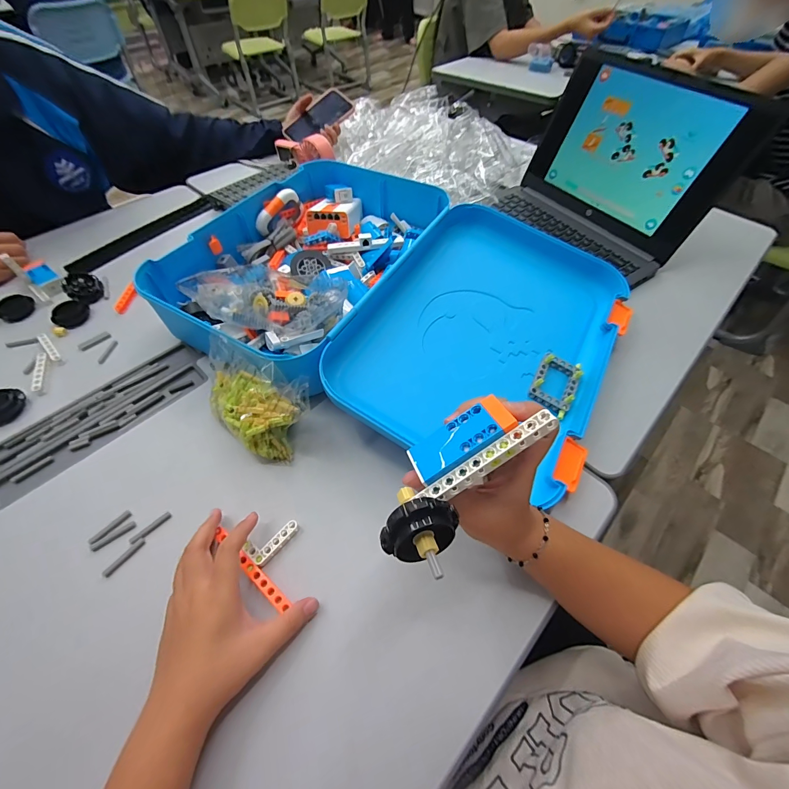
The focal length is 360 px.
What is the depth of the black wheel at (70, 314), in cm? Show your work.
Endpoints: (50, 315), (90, 315)
Physical span ≈ 5.8 cm
Apparent span = 90 − 50 = 40 px
Depth = focal length × physical span / apparent span = 360 × 5.8 / 40 = 52.2 cm
